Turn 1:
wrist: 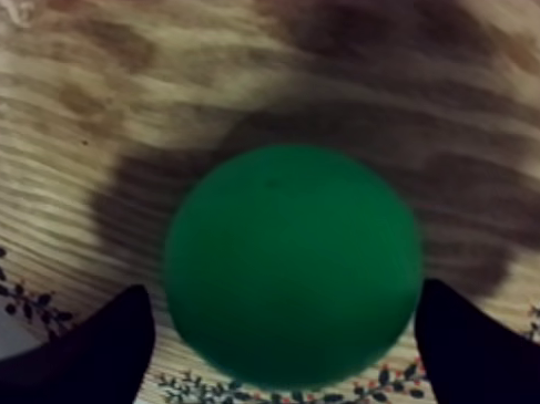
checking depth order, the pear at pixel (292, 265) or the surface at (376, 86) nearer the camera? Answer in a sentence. The pear at pixel (292, 265) is nearer the lens.
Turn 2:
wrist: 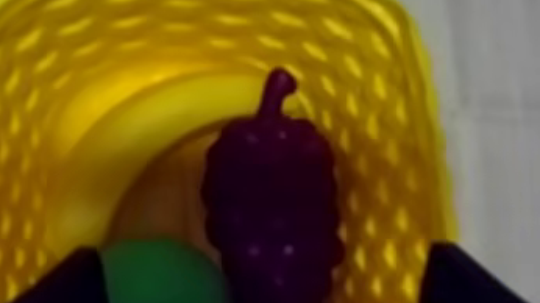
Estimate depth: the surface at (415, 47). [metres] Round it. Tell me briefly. Roughly 0.23 m.
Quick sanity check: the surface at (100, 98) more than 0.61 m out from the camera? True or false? False.
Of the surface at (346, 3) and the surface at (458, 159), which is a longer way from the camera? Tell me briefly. Farther: the surface at (458, 159)
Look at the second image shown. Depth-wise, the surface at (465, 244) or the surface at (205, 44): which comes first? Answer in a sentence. The surface at (205, 44) is closest.
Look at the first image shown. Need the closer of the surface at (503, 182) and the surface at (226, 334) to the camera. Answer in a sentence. It's the surface at (226, 334).
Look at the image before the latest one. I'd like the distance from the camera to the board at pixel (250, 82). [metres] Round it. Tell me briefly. Estimated at 0.12 m.
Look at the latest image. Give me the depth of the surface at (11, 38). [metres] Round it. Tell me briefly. Maybe 0.21 m.
